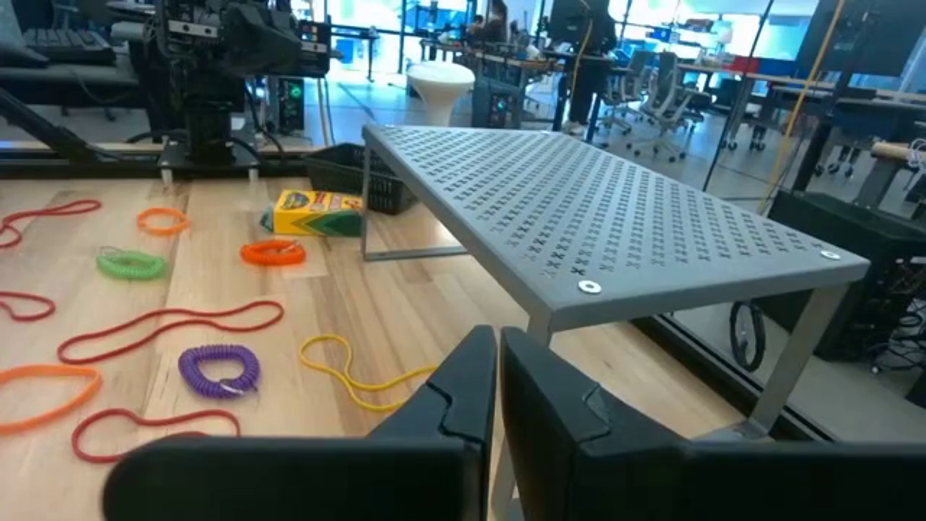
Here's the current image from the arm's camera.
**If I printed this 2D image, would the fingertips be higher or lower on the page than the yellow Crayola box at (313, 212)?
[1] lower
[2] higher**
1

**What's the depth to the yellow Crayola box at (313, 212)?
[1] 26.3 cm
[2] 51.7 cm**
2

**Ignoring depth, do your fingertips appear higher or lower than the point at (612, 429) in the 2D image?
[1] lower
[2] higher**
2

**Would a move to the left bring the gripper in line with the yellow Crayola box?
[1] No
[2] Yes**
2

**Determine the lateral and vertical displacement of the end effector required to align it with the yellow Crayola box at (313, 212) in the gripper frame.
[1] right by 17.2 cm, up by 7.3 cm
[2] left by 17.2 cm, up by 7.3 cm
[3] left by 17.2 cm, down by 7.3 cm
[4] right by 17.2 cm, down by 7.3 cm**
3

